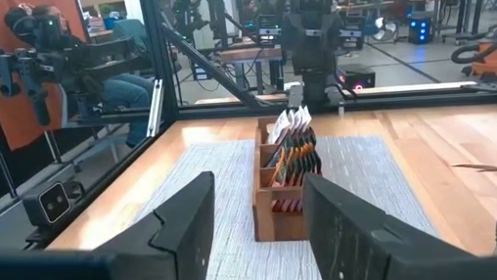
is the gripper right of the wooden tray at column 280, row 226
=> no
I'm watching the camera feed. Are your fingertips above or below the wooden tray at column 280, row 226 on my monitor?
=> above
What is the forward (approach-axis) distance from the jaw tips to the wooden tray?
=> approximately 0.194 m
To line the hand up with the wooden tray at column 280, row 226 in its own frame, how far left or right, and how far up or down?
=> right: 0.044 m, then down: 0.155 m
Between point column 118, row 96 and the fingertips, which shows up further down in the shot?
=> the fingertips
